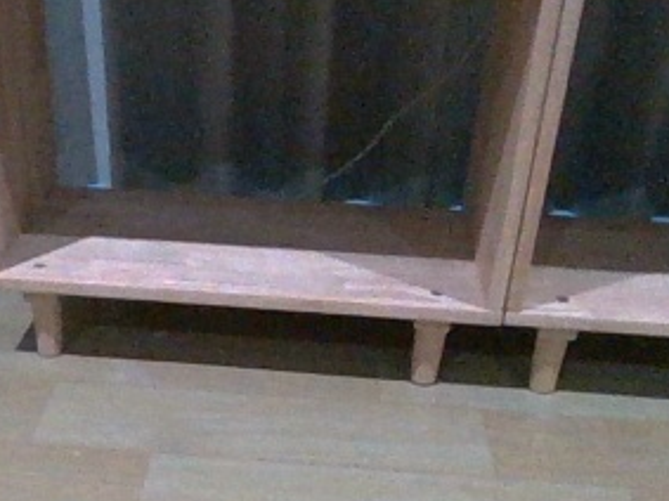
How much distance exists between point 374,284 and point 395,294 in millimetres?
30

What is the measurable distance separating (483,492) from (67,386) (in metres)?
0.48

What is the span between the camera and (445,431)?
1.04m

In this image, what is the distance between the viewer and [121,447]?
963 mm

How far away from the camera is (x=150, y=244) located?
1.18 metres

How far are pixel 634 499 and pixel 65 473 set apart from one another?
22.71 inches

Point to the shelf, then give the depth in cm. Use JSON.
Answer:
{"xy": [263, 275], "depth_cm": 112.0}

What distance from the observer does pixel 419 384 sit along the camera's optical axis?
1.13 meters

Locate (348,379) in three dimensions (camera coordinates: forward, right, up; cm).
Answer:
(112.3, 1.6, -15.4)

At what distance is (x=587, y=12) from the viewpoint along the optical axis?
4.063 feet

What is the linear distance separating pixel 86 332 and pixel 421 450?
0.46 meters

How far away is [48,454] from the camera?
94.4 centimetres

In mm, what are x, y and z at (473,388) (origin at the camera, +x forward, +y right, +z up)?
(1129, 164, -165)

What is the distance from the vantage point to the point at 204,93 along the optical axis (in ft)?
4.34

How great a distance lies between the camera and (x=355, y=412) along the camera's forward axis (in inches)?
41.76
